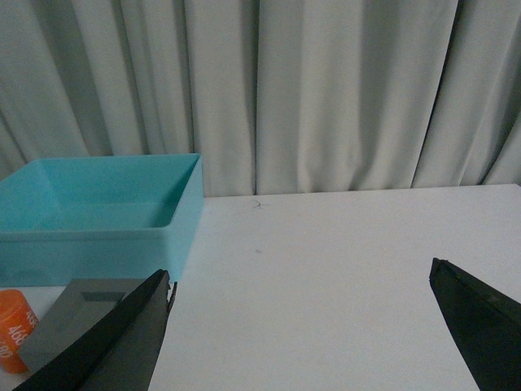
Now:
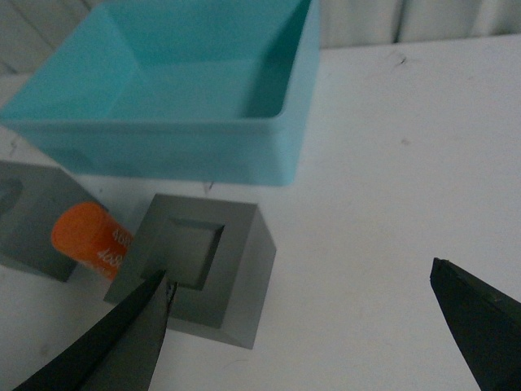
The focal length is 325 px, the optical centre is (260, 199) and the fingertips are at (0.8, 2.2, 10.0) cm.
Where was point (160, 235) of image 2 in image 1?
[70, 309]
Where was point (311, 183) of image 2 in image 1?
[193, 280]
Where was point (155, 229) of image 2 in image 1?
[67, 304]
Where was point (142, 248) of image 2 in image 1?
[57, 314]
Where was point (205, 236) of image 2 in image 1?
[109, 306]
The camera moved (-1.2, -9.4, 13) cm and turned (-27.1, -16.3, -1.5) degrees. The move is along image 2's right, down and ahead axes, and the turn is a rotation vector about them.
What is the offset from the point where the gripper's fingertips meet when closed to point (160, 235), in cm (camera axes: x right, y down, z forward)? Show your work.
Same point in image 1: (70, 309)
Lens distortion: small
Without the rotation = (70, 309) rotated by (27.1, 16.3, 1.5) degrees = (184, 144)
Parallax in y = 144 - 235 = -91 px
Pixels from centre = 144 - 199 = -55 px
Depth = (focal length * move down - pixels from centre * move ahead) / parallax = (325 * (-9.4) - (-55) * 13) / (-91) = (-3055 - (-715)) / (-91) = -2340 / (-91) = 25.7 cm
Right of the camera = (x - centre x) * depth / focal length = (160 - 260) * 25.7 / 325 = -7.9 cm
Down from the camera = (y - centre y) * depth / focal length = (235 - 199) * 25.7 / 325 = 2.8 cm
Offset = (right, down, depth) - fingertips = (-7.9, 2.8, 25.7) - (0.8, 2.2, 10.0) = (-8.7, 0.6, 15.7) cm
Is that point where the fingertips would close? no
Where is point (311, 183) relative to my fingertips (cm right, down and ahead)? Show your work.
Same point in image 1: (193, 280)
Lens distortion: small
Without the rotation = (193, 280) rotated by (27.1, 16.3, 1.5) degrees = (288, 122)
Parallax in y = 122 - 183 = -61 px
Pixels from centre = 122 - 199 = -77 px
Depth = (focal length * move down - pixels from centre * move ahead) / parallax = (325 * (-9.4) - (-77) * 13) / (-61) = (-3055 - (-1001)) / (-61) = -2054 / (-61) = 33.7 cm
Right of the camera = (x - centre x) * depth / focal length = (311 - 260) * 33.7 / 325 = 5.3 cm
Down from the camera = (y - centre y) * depth / focal length = (183 - 199) * 33.7 / 325 = -1.7 cm
Offset = (right, down, depth) - fingertips = (5.3, -1.7, 33.7) - (0.8, 2.2, 10.0) = (4.5, -3.9, 23.7) cm
Is that point where the fingertips would close? no
